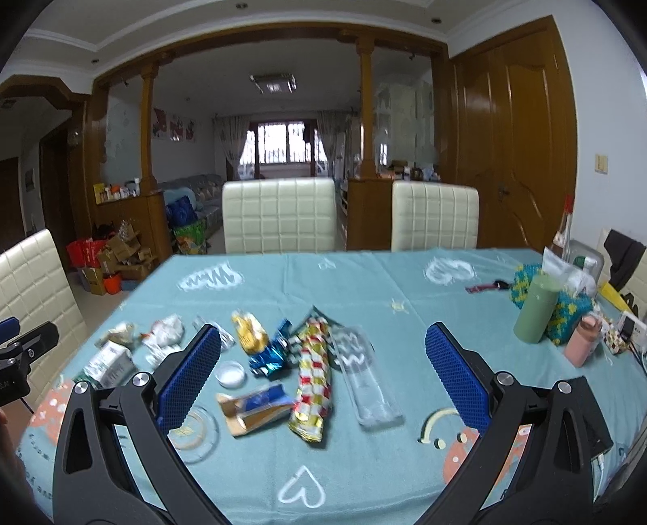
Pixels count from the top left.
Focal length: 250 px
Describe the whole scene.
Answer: A dining table with a light blue patterned tablecloth is scattered with wrappers, packets and a clear plastic tray, with bottles on the right. Cream chairs stand around it, and two grippers with blue pads reach in from the near side. Behind are wooden columns, a wooden door and a living area with a bright window.
Find out if the red-gold checked wrapper located at (313, 384) is farther than 10 cm from the camera
Answer yes or no.
Answer: Yes
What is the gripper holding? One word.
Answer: Nothing
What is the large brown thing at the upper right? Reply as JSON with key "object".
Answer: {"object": "wooden door"}
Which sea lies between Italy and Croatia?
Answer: The Adriatic Sea
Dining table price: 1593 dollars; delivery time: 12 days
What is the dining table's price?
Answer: The dining table's price is 1593 dollars.
